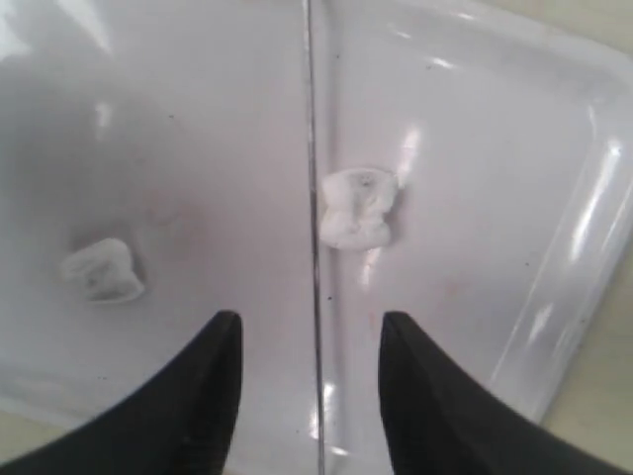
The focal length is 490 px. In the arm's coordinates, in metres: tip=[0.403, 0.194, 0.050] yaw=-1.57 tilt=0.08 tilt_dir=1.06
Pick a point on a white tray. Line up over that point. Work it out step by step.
White tray: pixel (152, 129)
Where the gripper would land: (323, 246)
Offset right in the picture ≈ -0.064 m
Offset up in the picture ≈ 0.041 m
Picture right, in the arm's axes = (cos(yaw), sin(yaw)) = (cos(-1.57), sin(-1.57)) = (0.001, -1.000)
Picture up, in the arm's axes = (-sin(yaw), cos(yaw)) = (1.000, 0.001)
Move = offset right × picture right + offset up × picture up = -0.064 × (0.001, -1.000) + 0.041 × (1.000, 0.001) = (0.041, 0.064) m
New position = tip + move = (0.403, 0.194) + (0.041, 0.064) = (0.444, 0.258) m
Length of the move = √(0.041² + 0.064²) = 0.076 m
Lined up before moving (within 0.02 m)? 0.076 ≥ 0.02, so no
